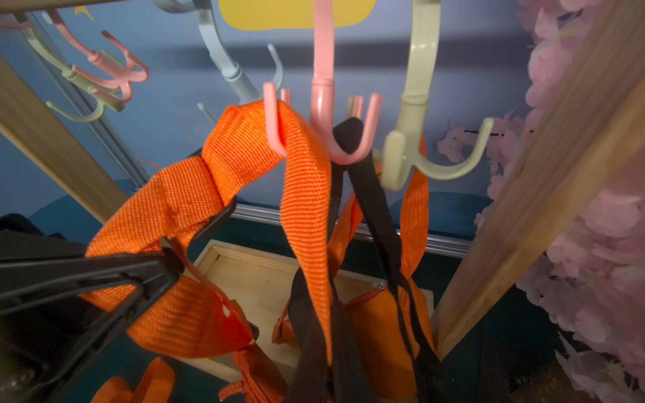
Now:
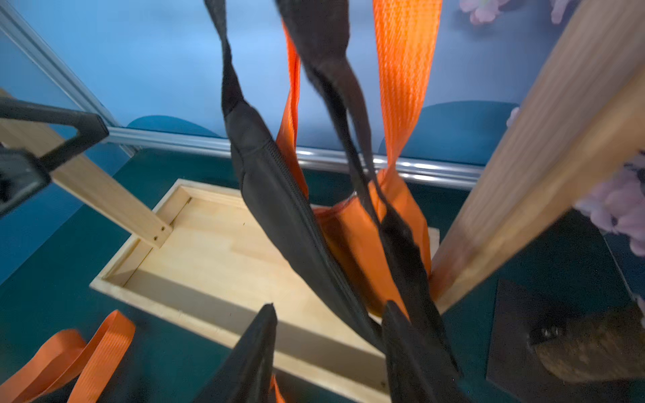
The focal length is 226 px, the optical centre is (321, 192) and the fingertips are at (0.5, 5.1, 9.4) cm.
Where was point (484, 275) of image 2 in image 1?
[464, 335]
